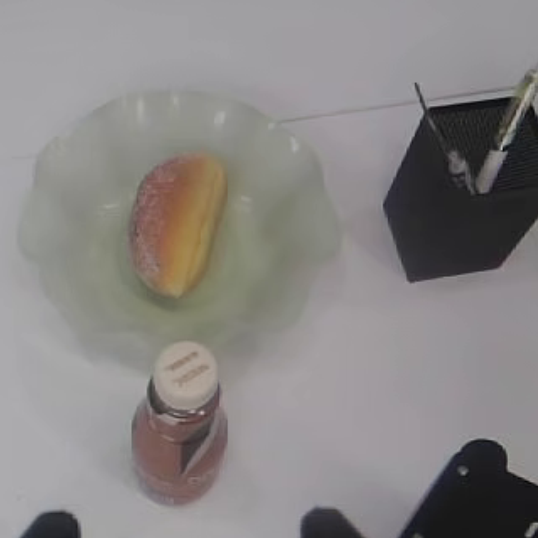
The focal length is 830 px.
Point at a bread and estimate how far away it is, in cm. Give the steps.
Position in the image: (179, 203)
Edges: (134, 209), (213, 233)
Apparent size = sqrt((213 - 134)^2 + (233 - 209)^2) = 83 px
Real size ≈ 5.7 cm
Distance from the camera = focal length * real size / apparent size = 830 * 5.7 / 83 = 57.0 cm
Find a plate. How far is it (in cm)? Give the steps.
Position in the image: (277, 235)
Edges: (40, 278), (320, 164)
Apparent size = sqrt((320 - 40)^2 + (278 - 164)^2) = 302 px
Real size ≈ 21.5 cm
Distance from the camera = focal length * real size / apparent size = 830 * 21.5 / 302 = 59.1 cm
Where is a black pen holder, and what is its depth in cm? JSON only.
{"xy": [452, 231], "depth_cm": 55.2}
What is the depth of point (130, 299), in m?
0.60
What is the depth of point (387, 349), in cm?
59.0
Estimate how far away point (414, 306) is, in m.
0.61
